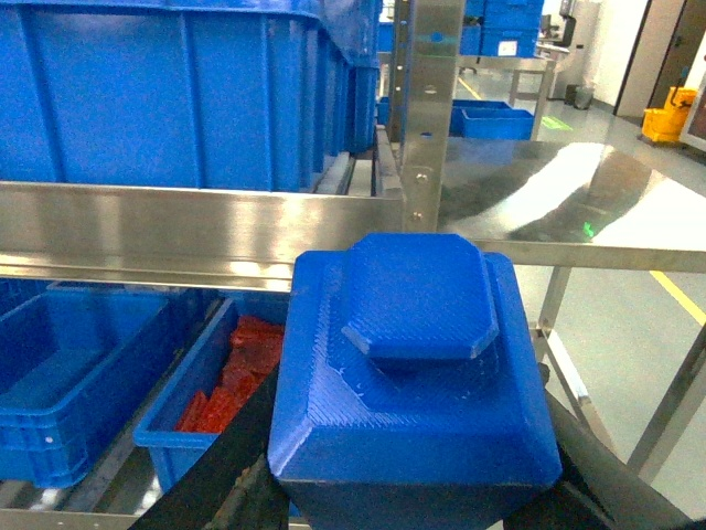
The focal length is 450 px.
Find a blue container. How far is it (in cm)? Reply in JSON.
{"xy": [410, 422], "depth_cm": 6.2}
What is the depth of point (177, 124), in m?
0.387
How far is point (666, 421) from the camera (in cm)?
84.7
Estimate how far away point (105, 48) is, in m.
0.361
